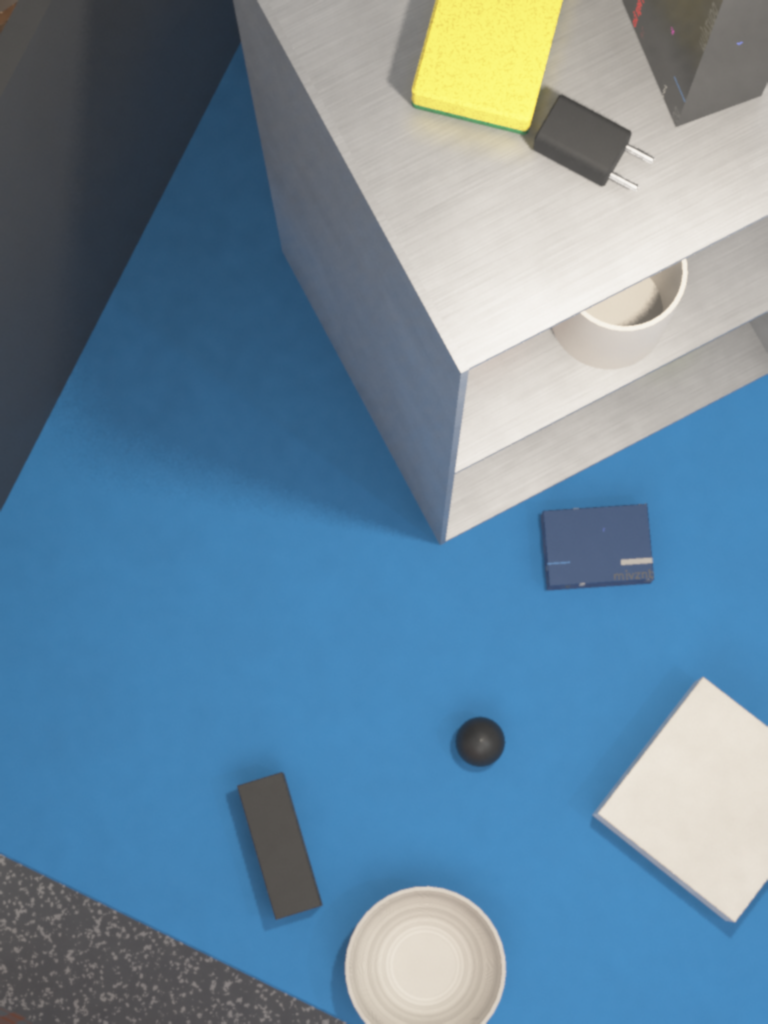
What's the range from the camera to the charger @ 586,142?
1. 1.1 m
2. 1.6 m
1
Can you tell how far the bowl @ 425,960 is from the camera?
1. 0.8 m
2. 1.7 m
3. 3.5 m
4. 0.4 m
2
What's the range from the camera to the spot at pixel 611,352?
1. 2.5 m
2. 1.4 m
3. 4.4 m
2
What's the camera's distance to the box @ 700,800?
1. 1.7 m
2. 3.7 m
1
